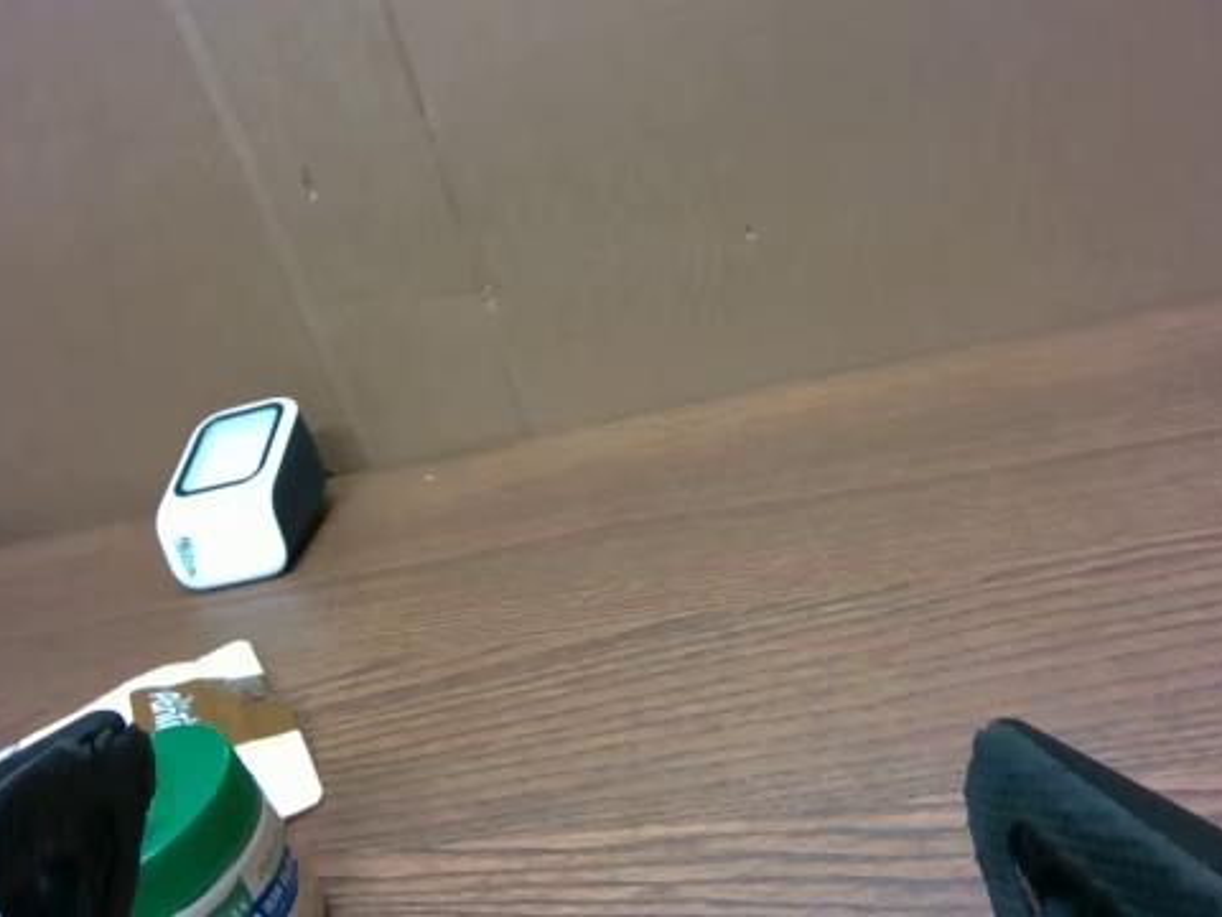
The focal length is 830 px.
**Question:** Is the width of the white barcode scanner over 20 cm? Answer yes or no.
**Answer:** No

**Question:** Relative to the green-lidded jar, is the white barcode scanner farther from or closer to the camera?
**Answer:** Farther

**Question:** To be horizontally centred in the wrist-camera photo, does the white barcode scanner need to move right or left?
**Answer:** Right

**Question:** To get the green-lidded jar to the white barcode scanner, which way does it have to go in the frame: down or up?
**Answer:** Up

